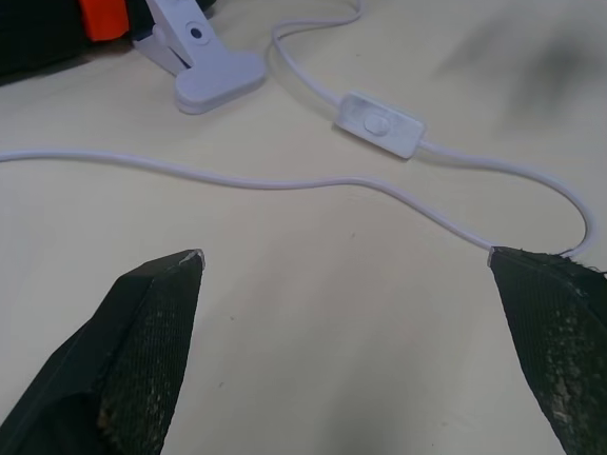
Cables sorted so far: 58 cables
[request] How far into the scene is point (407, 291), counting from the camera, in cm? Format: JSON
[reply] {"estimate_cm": 19.8}
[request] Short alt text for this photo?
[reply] White cable with inline switch on a pale surface
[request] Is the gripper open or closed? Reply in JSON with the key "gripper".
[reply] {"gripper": "open"}
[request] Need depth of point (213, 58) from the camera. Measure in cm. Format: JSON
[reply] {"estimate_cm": 28.0}
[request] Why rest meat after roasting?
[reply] Resting lets the juices settle back through the meat, so less runs out when it's cut.
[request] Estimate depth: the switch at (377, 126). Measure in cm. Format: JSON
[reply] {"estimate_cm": 25.7}
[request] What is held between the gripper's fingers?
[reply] Nothing
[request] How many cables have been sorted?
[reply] 58 cables
